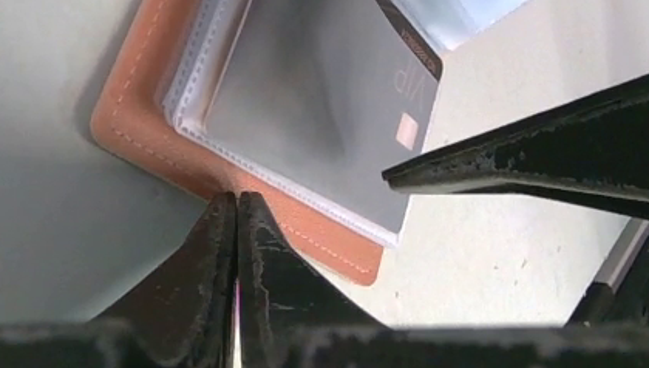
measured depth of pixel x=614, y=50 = 13.4in
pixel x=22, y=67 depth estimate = 4.4in
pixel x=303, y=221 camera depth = 6.5in
